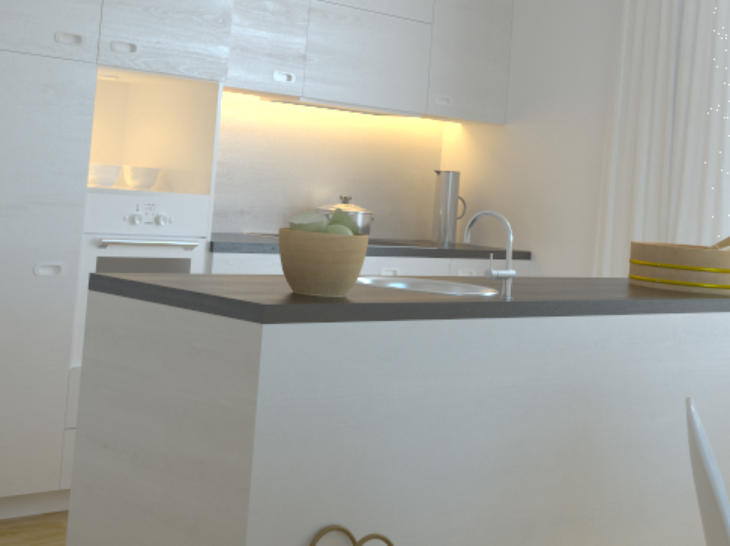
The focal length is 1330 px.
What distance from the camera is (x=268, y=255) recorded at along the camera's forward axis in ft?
17.0

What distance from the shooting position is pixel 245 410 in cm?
273

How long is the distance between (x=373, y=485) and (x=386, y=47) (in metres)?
3.20

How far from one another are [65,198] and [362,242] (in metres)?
1.78

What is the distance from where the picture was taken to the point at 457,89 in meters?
6.24

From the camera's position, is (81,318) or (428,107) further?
(428,107)

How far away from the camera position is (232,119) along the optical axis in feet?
18.8

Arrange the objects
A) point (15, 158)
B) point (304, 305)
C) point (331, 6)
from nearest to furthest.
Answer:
point (304, 305) → point (15, 158) → point (331, 6)

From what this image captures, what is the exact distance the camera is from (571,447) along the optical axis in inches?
140

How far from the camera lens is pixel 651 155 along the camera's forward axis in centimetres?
591

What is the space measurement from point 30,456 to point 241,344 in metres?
1.98

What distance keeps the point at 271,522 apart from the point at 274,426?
0.63 ft

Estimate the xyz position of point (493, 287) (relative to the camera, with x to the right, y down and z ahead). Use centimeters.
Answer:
(35, 4, 375)

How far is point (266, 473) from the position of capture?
275 cm

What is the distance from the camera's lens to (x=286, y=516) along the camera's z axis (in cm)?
281

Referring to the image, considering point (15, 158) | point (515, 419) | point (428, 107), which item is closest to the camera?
point (515, 419)

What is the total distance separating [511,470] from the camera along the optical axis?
11.0 ft

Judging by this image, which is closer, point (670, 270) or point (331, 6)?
point (670, 270)

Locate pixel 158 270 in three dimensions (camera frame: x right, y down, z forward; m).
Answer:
(-0.75, -0.01, 4.81)

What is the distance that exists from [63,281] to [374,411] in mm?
1850

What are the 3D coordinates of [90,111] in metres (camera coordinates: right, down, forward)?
(-0.94, -0.55, 4.48)

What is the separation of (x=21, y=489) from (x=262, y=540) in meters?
1.94

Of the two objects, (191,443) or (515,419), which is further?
(515,419)
